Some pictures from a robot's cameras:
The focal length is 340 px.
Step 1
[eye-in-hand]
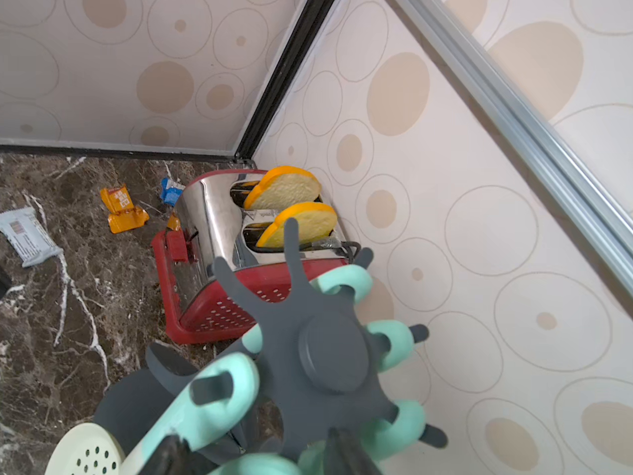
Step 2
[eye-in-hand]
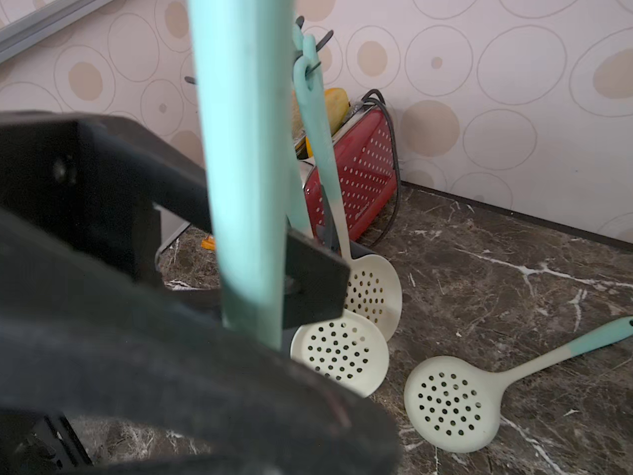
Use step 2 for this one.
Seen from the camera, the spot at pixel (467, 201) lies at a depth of 68.4cm.
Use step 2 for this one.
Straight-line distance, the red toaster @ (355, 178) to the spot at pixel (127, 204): 49.6cm.
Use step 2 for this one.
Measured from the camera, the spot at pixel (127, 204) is 8.6cm away.
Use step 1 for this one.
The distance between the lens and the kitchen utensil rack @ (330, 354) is 11.6cm.
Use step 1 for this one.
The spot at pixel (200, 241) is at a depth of 39.7cm.
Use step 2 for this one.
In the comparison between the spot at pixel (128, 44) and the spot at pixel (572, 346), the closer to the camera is the spot at pixel (572, 346).
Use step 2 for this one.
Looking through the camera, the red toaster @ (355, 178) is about 56.3cm away.
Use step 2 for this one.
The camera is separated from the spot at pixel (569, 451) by 41.8cm.
